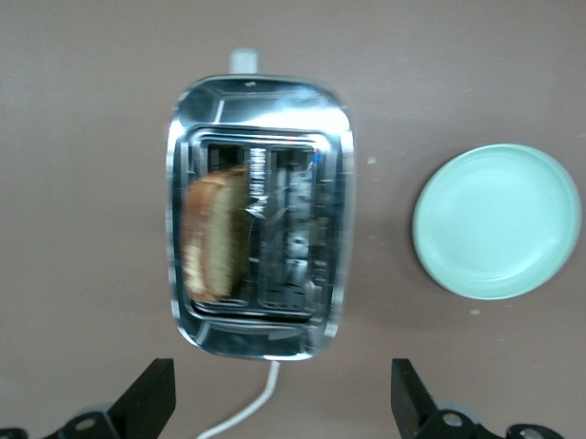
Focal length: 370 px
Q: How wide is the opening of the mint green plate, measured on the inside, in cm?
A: 19
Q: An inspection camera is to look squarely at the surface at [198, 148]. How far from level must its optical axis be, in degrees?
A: 79
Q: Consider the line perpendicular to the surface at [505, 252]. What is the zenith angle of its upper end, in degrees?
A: 2
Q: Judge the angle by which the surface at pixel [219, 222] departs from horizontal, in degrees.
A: 78
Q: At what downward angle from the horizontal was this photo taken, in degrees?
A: 79
